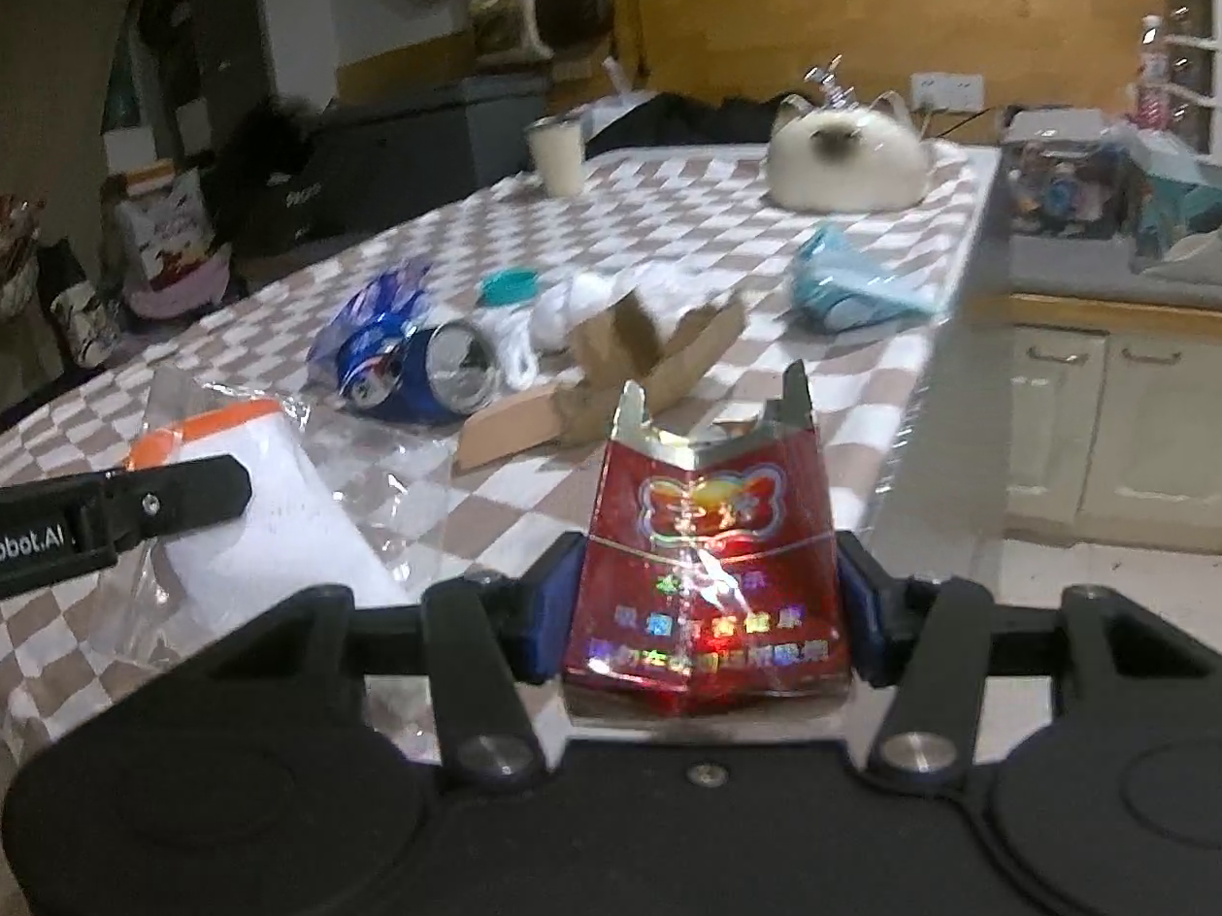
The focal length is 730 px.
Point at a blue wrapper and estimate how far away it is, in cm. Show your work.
Pixel: (842, 278)
Edge pixels: (828, 334), (880, 263)
Apparent size = √((880 - 828)² + (334 - 263)²) = 88 px
True size ≈ 5.5 cm
Depth = focal length · true size / apparent size = 730 · 5.5 / 88 = 45.6 cm
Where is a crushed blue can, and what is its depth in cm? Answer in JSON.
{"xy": [411, 379], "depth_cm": 38.0}
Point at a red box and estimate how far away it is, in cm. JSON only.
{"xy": [709, 569], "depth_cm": 12.2}
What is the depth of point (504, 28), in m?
1.815
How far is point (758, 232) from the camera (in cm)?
68.8
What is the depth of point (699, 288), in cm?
47.8
